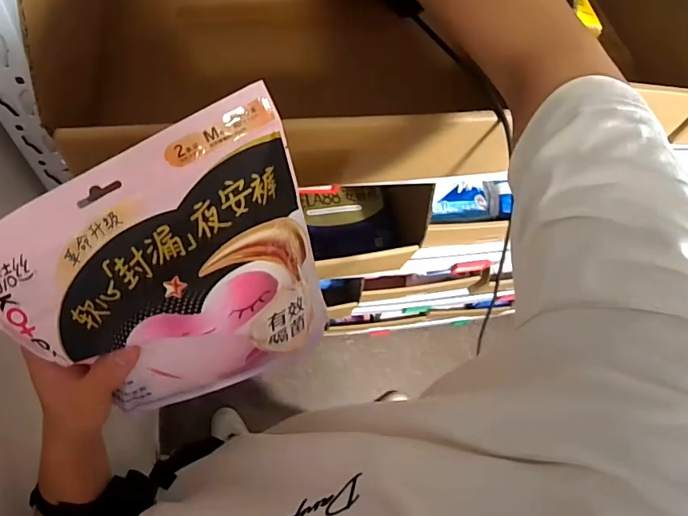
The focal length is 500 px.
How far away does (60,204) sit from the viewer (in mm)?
234

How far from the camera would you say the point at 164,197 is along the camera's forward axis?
0.25 meters

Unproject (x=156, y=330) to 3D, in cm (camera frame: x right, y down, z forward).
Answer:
(-10.9, 4.6, 27.8)

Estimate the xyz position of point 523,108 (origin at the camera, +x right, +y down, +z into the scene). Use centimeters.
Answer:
(11.1, -8.3, 27.3)

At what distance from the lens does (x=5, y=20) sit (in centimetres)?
21.0

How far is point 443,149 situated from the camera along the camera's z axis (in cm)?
39.1

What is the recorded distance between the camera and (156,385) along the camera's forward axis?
0.33 meters

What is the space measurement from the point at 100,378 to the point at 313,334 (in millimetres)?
159

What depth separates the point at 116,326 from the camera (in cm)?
26.4

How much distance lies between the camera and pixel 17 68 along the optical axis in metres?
0.25

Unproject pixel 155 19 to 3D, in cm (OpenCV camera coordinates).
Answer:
(-19.4, -25.2, 45.0)

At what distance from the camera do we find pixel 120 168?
23.9 centimetres

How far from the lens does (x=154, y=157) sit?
0.802ft

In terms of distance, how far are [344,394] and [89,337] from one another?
1.45m
